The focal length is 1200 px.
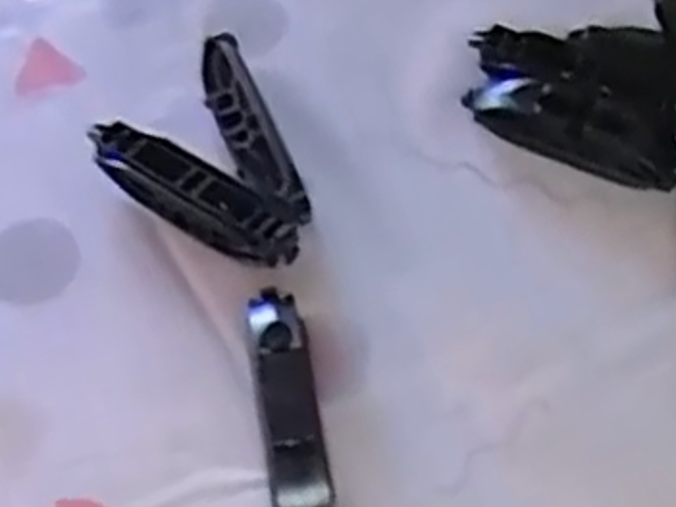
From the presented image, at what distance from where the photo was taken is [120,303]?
0.401 meters

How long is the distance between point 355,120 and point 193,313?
94 mm

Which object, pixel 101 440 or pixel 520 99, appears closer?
pixel 101 440

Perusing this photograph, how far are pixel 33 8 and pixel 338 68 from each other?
0.378 feet

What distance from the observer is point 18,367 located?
38.6 cm

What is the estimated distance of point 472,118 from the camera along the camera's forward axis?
433 millimetres

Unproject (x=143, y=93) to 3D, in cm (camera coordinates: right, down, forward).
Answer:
(-7.0, -5.8, 43.9)

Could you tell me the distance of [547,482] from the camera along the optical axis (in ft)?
1.193

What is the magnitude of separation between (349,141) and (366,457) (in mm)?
121

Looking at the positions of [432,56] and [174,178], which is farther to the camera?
[432,56]

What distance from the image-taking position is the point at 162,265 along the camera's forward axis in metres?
0.407

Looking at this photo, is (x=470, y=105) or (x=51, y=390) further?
(x=470, y=105)

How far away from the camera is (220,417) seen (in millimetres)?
379

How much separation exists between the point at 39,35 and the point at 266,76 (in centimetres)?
8.4

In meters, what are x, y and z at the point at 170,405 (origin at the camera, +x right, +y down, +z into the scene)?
(-0.053, 0.048, 0.381)

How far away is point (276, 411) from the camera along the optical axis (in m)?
0.359

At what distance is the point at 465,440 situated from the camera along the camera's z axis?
1.212 feet

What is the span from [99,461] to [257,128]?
125 mm

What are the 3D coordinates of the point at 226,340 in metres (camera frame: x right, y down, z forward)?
(-0.037, 0.028, 0.394)

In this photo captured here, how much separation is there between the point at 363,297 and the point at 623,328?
0.086 meters

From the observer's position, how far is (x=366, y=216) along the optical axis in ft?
1.360
